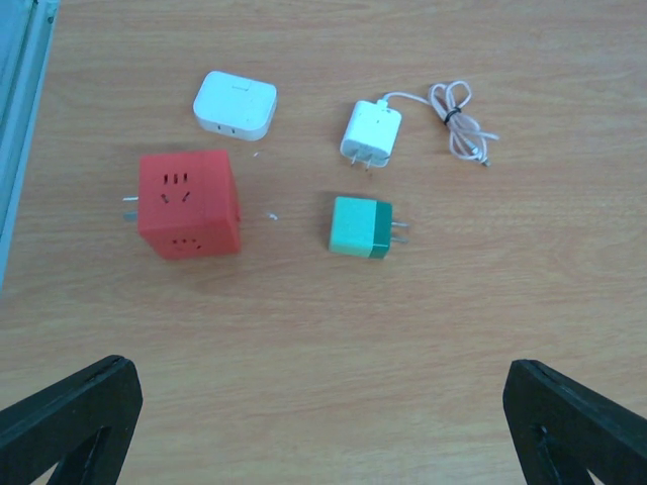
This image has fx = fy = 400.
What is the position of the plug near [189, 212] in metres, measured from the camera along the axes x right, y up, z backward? (-0.084, 0.017, -0.254)
